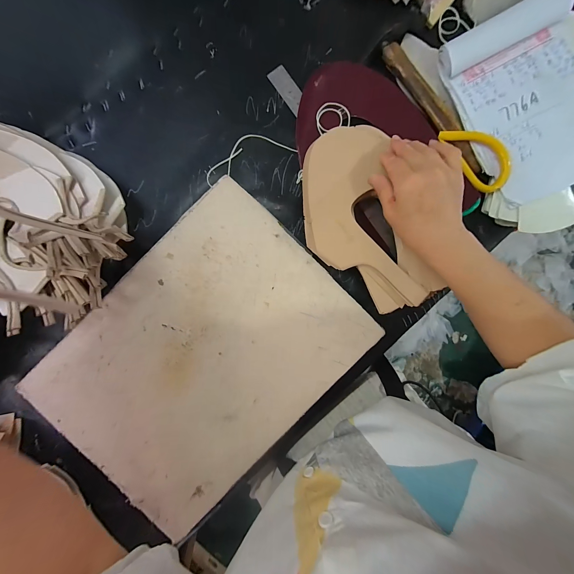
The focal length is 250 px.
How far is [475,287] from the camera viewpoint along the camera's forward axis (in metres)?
0.27

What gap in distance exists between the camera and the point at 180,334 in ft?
1.07

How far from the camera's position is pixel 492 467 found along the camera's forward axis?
7.44 inches

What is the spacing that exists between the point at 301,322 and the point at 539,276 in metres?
1.39

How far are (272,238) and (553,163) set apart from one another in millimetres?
363

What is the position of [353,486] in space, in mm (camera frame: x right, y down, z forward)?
(66, 198, 246)

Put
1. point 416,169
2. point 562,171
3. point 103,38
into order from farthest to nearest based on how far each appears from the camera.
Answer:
point 103,38, point 562,171, point 416,169

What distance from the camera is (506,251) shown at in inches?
43.53

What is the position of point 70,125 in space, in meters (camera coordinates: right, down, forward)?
(-0.306, -0.230, 0.351)

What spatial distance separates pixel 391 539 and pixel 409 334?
3.318 ft

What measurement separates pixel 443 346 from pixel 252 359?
1.09m

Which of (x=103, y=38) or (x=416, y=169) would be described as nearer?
(x=416, y=169)

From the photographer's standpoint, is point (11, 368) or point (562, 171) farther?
point (11, 368)

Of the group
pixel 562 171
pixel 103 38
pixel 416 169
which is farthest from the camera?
pixel 103 38

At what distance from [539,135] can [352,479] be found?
0.46 m

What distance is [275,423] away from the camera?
330 millimetres

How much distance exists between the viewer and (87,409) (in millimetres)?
324

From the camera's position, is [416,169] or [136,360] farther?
[136,360]

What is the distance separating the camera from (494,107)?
0.32 m

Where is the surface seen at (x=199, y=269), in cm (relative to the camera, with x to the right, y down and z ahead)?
(-11.6, -2.3, 32.8)

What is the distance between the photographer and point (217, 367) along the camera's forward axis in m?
0.33

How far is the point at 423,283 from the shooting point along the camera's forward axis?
32.1 centimetres

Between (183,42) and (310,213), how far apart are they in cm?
31.2
